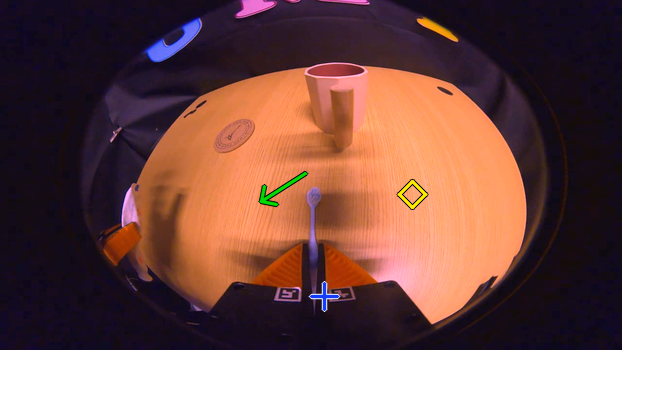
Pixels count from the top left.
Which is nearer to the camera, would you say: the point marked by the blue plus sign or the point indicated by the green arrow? point marked by the blue plus sign
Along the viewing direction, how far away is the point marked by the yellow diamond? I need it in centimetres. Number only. 15.0
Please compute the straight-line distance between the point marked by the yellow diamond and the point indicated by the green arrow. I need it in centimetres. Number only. 17.9
